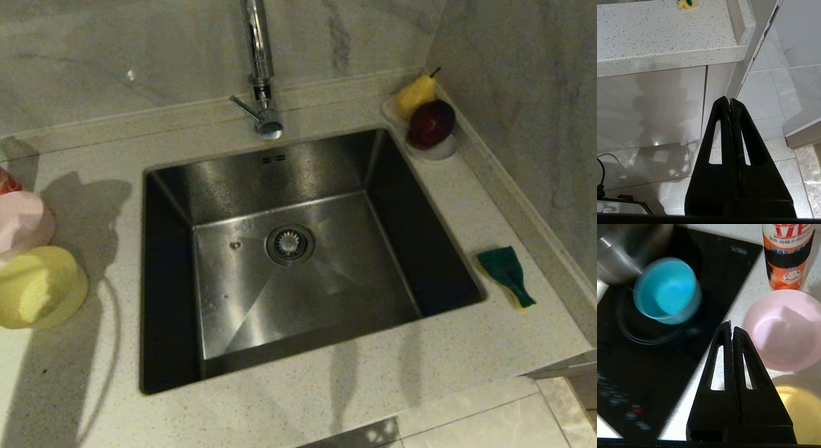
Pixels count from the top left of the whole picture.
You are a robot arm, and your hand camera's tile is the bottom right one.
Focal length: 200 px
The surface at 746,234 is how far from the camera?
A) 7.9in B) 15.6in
B

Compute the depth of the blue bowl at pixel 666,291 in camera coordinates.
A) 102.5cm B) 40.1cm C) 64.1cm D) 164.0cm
B

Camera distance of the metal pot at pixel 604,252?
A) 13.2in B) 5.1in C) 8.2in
A

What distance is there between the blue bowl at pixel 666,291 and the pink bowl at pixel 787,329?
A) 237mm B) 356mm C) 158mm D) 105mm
A

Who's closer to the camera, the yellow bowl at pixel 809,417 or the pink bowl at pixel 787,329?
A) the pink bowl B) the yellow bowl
B

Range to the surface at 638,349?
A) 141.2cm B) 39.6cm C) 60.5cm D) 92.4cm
B

